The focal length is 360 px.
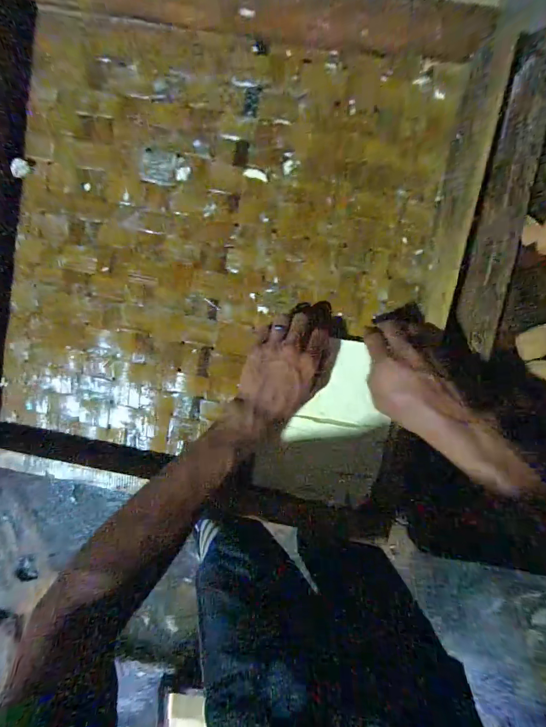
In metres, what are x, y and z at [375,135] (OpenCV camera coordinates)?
(0.125, -0.282, 0.481)

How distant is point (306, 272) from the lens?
474mm

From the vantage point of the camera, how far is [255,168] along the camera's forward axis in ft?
1.539

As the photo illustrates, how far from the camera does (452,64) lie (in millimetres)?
465

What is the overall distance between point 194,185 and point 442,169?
306mm

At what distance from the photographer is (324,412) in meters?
0.545

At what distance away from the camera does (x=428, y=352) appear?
1.212ft

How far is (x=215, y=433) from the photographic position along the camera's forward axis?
0.477 m

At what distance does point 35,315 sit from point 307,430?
399mm

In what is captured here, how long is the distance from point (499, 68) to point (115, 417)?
24.37 inches

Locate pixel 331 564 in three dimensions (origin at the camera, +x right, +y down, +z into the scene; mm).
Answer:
(72, 256, 438)

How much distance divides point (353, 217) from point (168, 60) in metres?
0.306

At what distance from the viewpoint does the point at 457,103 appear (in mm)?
464

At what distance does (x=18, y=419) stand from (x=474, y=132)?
68.9cm

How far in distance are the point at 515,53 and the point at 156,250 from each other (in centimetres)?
46.2

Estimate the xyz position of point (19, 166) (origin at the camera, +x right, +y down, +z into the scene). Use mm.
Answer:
(-336, -258, 467)

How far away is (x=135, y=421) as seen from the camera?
0.482 m

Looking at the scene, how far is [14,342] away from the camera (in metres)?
0.468
